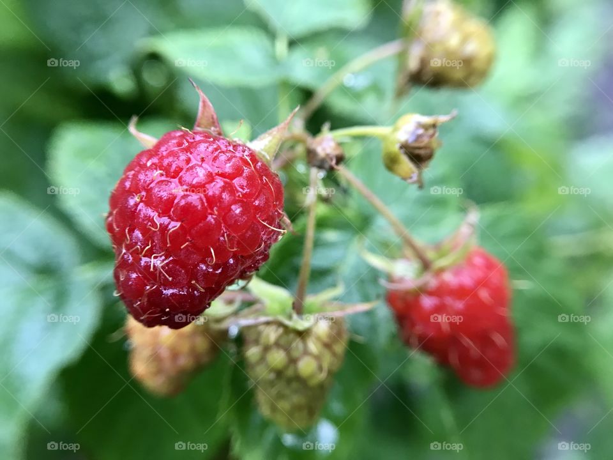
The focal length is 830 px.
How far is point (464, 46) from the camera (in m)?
0.138
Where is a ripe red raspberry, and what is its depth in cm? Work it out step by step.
Position in the image: (191, 223)
Opposite edges: (135, 317), (239, 142)
Size in pixels = √((239 - 135)² + (317 - 142)²) = 204 px
Actual size ≈ 2.2 cm
Distance = focal length × actual size / size in pixels = 830 × 2.2 / 204 = 9.0 cm
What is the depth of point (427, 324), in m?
0.118
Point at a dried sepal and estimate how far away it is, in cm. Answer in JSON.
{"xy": [271, 139], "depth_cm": 9.9}
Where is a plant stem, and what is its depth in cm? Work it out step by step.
Position in the image: (308, 243)
Opposite edges: (299, 314), (317, 168)
Size in pixels = √((317 - 299)² + (314 - 168)²) = 147 px
Actual size ≈ 1.9 cm
Distance = focal length × actual size / size in pixels = 830 × 1.9 / 147 = 10.7 cm
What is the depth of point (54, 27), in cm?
15.3
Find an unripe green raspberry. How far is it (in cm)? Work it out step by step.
Position in the image: (294, 367)
Opposite edges: (272, 421), (319, 319)
Size in pixels = √((319 - 272)² + (421 - 319)²) = 112 px
Actual size ≈ 1.4 cm
Distance = focal length × actual size / size in pixels = 830 × 1.4 / 112 = 10.4 cm
